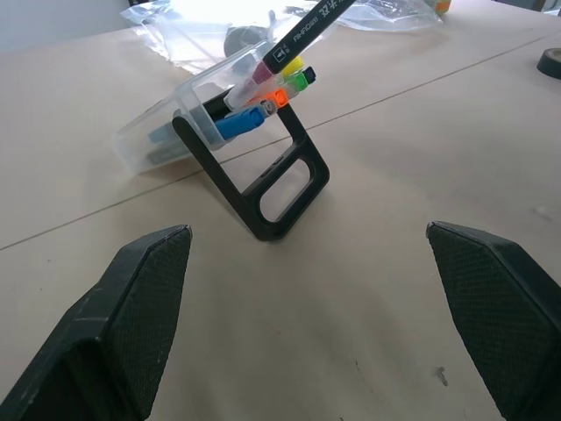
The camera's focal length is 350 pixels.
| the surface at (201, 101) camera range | 0.197 m |
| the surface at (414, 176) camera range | 0.252 m |
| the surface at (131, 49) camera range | 0.441 m |
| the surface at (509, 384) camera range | 0.068 m |
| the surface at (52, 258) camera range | 0.204 m |
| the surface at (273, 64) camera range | 0.176 m |
